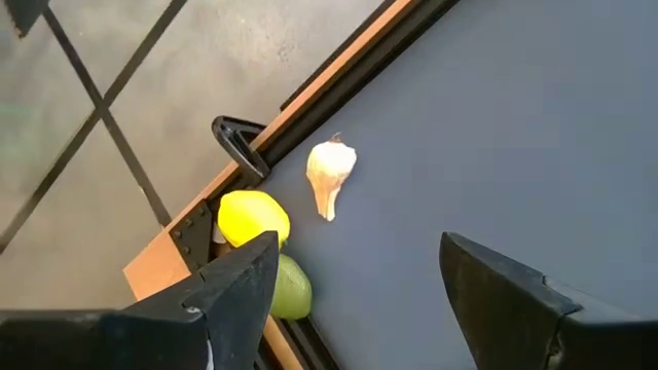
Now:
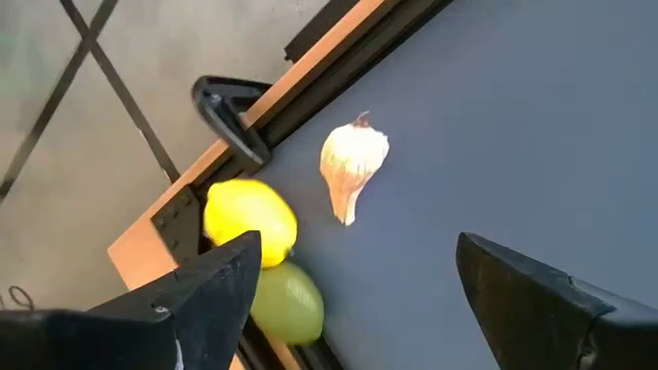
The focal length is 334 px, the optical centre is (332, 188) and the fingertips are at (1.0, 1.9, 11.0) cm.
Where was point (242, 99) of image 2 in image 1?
[248, 133]
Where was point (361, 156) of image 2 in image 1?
[336, 163]
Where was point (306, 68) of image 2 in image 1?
[297, 105]
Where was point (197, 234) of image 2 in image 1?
[208, 241]
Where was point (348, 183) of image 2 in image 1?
[327, 183]
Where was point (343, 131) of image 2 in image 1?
[323, 146]
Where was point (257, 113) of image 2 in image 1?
[259, 141]
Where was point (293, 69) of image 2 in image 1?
[287, 109]
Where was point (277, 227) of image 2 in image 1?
[276, 224]
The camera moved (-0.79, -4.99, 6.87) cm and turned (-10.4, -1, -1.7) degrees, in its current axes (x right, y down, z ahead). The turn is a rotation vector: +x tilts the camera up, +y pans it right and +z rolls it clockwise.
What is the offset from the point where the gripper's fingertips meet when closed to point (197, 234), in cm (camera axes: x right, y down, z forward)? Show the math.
Same point in image 1: (208, 241)
Lens distortion: small
Without the rotation = (208, 241) rotated by (10.4, 1, 1.7) degrees = (215, 176)
Parallax in y = 176 - 234 = -58 px
Pixels from centre = 176 - 188 = -12 px
Depth = (focal length × move down - pixels from centre × move ahead) / parallax = (334 × (-4.99) - (-12) × 6.87) / (-58) = (-1666.66 - (-82.44)) / (-58) = -1584.22 / (-58) = 27.3 cm
Right of the camera = (x - centre x) × depth / focal length = (197 - 332) × 27.3 / 334 = -11.0 cm
Down from the camera = (y - centre y) × depth / focal length = (234 - 188) × 27.3 / 334 = 3.8 cm
Offset = (right, down, depth) - fingertips = (-11.0, 3.8, 27.3) - (1.0, 1.9, 11.0) = (-12.0, 1.9, 16.3) cm
Would closing now pinch that exact spot? no
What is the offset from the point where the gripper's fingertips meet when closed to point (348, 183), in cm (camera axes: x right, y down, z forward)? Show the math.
Same point in image 1: (327, 183)
Lens distortion: small
Without the rotation = (327, 183) rotated by (10.4, 1, 1.7) degrees = (334, 121)
Parallax in y = 121 - 183 = -62 px
Pixels from centre = 121 - 188 = -67 px
Depth = (focal length × move down - pixels from centre × move ahead) / parallax = (334 × (-4.99) - (-67) × 6.87) / (-62) = (-1666.66 - (-460.29)) / (-62) = -1206.37 / (-62) = 19.5 cm
Right of the camera = (x - centre x) × depth / focal length = (348 - 332) × 19.5 / 334 = 0.9 cm
Down from the camera = (y - centre y) × depth / focal length = (183 - 188) × 19.5 / 334 = -0.3 cm
Offset = (right, down, depth) - fingertips = (0.9, -0.3, 19.5) - (1.0, 1.9, 11.0) = (-0.1, -2.2, 8.5) cm
Would closing now pinch that exact spot? no
